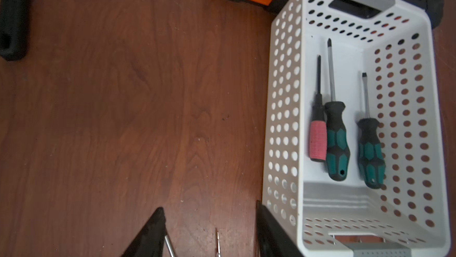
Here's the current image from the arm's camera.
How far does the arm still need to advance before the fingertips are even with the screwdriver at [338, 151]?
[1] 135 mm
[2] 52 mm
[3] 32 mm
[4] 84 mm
[1]
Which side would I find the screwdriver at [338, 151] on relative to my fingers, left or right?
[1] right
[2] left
[1]
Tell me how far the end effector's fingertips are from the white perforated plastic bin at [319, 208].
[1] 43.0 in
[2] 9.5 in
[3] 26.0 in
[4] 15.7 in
[2]
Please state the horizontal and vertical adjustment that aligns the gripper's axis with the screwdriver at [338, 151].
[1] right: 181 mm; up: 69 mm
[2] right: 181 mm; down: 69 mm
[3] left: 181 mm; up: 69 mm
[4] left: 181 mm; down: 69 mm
[2]
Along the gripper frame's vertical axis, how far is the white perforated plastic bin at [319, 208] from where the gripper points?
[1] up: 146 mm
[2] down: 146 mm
[2]
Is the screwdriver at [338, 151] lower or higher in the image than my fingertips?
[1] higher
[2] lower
[1]
